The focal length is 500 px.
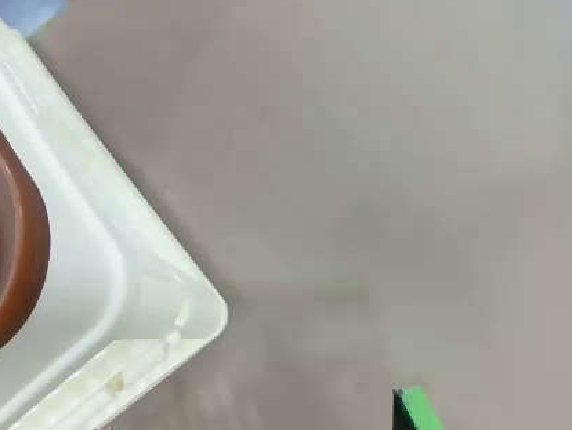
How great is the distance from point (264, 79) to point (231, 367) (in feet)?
0.586

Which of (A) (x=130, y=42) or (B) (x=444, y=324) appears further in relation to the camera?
(A) (x=130, y=42)

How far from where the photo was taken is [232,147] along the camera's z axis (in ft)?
0.985

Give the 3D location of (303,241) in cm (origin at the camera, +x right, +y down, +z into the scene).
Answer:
(1.0, 1.5, 28.5)

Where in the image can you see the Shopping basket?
(140, 288)

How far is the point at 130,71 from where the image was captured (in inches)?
12.43

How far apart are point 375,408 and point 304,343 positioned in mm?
54

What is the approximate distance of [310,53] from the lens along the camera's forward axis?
1.048 feet

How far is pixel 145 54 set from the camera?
12.58 inches

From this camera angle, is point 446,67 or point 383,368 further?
point 446,67

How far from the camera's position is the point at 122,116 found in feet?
1.004

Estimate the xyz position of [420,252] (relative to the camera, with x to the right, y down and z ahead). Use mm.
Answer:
(78, 20, 281)

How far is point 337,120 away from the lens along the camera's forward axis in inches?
12.01

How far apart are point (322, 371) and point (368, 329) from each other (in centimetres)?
3.4

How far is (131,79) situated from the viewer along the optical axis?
314mm

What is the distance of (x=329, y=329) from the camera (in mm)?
271

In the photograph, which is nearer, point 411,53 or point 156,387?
point 156,387

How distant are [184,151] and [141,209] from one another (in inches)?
2.03
